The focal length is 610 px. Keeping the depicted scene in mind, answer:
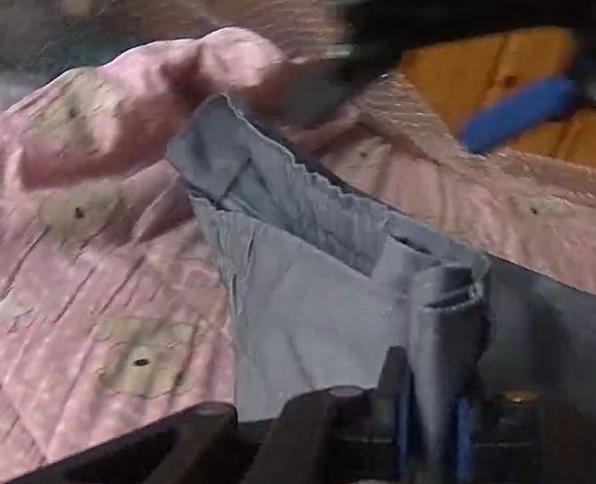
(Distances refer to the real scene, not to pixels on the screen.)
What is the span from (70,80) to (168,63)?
0.072 metres

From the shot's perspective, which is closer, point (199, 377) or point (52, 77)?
point (199, 377)

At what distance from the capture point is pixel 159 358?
30.2 cm

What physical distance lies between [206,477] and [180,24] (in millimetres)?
450

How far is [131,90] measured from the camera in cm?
39.9

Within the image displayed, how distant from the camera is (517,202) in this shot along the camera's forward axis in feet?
1.742

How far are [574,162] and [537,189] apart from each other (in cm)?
5.7

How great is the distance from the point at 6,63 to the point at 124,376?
30.3 cm

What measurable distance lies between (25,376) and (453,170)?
16.06 inches

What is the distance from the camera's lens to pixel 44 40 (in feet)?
1.503

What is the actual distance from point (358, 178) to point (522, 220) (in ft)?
0.499

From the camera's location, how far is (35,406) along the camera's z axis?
25.9 cm

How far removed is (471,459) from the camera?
3.83 inches

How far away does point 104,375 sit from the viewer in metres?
0.284

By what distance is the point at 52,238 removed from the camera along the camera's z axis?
0.341m

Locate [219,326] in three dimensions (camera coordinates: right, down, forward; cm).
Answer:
(-4.4, 4.6, 33.1)

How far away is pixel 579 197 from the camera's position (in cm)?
55.0

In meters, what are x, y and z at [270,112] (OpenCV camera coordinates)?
(-0.023, -0.100, 0.471)

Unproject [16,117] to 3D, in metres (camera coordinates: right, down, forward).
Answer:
(-0.193, -0.080, 0.374)
